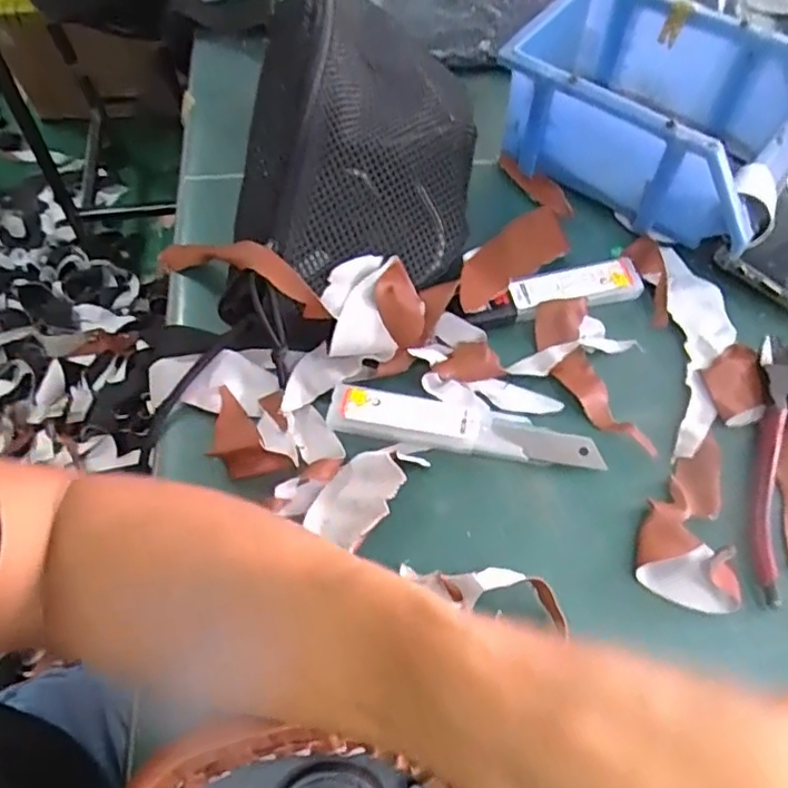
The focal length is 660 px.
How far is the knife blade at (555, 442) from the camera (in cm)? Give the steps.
Edge pixels: (495, 435), (602, 456)
Real size ≈ 5.8 cm
Size in pixels = √((602 - 495)² + (456 - 435)²) = 109 px
Distance from the camera = focal length × real size / size in pixels = 660 × 5.8 / 109 = 35.1 cm
